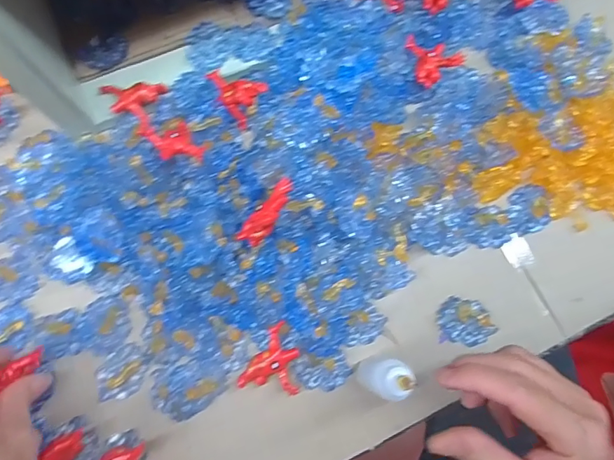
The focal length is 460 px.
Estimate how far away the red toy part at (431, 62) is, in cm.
36.5
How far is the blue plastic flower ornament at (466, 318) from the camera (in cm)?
32.6
